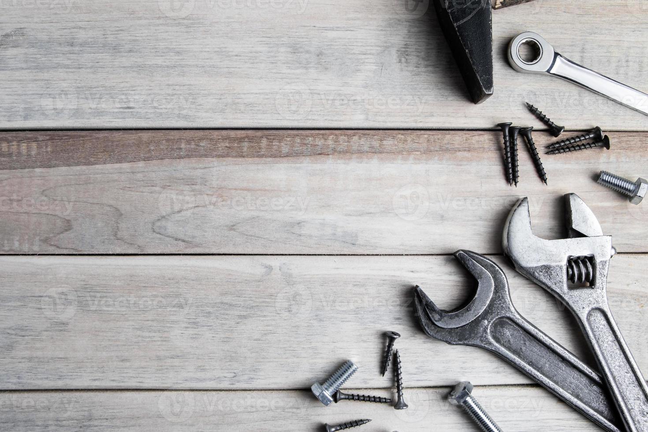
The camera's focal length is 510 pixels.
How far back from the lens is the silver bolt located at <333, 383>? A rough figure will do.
26 cm
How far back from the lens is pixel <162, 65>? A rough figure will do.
27 cm
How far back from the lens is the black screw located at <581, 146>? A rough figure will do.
27 cm
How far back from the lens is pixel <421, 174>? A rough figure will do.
27 cm
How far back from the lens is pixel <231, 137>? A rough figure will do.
27 cm
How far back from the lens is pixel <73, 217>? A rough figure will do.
27 cm
